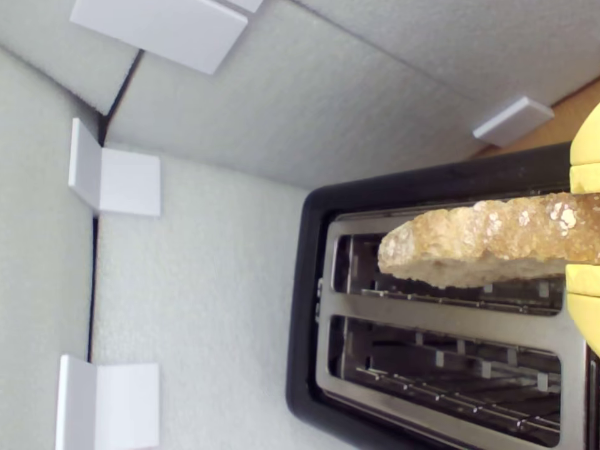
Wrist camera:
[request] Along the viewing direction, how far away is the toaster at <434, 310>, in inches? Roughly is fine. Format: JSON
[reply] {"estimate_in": 14}
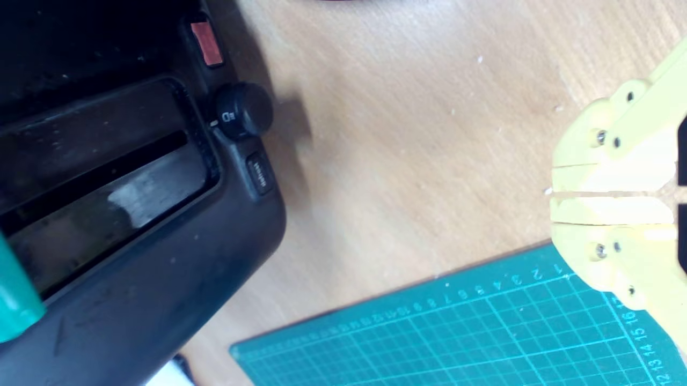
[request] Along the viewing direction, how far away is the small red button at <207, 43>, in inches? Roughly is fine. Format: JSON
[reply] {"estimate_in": 9}
